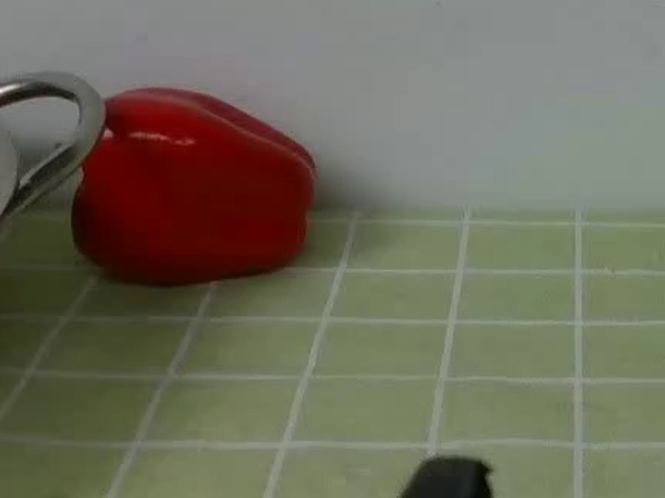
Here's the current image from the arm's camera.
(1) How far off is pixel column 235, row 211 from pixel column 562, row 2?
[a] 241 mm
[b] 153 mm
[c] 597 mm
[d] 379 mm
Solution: [b]
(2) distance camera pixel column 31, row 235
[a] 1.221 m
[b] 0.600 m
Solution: [b]
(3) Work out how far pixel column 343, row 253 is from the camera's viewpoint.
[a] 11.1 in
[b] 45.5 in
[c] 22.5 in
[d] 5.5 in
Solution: [c]
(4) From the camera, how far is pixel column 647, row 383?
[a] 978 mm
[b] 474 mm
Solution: [b]
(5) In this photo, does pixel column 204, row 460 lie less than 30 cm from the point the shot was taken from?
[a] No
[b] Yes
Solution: [a]
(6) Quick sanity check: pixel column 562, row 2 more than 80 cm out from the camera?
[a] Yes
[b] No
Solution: [b]
